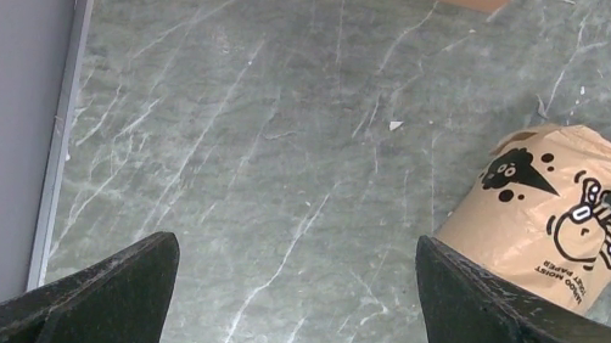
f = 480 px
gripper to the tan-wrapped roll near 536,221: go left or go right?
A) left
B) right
B) right
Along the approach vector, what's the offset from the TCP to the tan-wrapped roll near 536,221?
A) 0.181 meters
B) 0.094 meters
B) 0.094 meters
